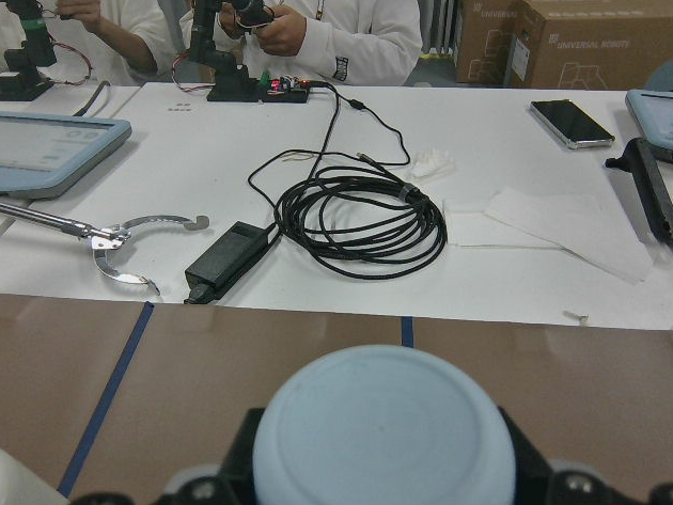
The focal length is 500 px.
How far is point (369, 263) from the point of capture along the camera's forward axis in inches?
24.22

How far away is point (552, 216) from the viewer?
678 mm

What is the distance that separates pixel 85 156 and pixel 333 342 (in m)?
0.557

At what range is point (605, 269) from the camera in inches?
23.55

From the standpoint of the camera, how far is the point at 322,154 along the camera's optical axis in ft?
2.691

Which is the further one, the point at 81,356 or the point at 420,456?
the point at 81,356

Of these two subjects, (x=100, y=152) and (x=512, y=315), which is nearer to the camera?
(x=512, y=315)

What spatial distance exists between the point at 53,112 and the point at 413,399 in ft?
3.464

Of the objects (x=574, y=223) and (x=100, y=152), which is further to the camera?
(x=100, y=152)

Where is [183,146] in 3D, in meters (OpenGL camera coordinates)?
(-0.263, 0.181, -0.853)

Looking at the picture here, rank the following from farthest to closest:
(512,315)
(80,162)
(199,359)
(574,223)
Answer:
(80,162) > (574,223) > (512,315) > (199,359)

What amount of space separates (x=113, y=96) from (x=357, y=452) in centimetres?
108.4

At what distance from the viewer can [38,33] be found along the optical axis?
967 millimetres

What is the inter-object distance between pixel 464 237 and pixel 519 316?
0.140 meters

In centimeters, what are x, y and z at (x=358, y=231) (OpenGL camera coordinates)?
(2.9, 2.8, -64.9)

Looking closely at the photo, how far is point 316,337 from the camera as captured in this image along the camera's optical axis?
434 mm

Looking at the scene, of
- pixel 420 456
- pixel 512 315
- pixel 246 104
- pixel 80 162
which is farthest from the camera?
pixel 246 104

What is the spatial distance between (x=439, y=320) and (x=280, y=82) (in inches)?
27.93

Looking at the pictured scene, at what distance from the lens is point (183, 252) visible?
641mm

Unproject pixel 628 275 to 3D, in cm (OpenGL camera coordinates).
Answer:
(34.7, -2.8, -58.8)

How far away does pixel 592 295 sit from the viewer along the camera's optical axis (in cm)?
56.8

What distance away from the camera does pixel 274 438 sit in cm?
11.4

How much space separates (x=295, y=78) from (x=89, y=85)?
1.467 feet
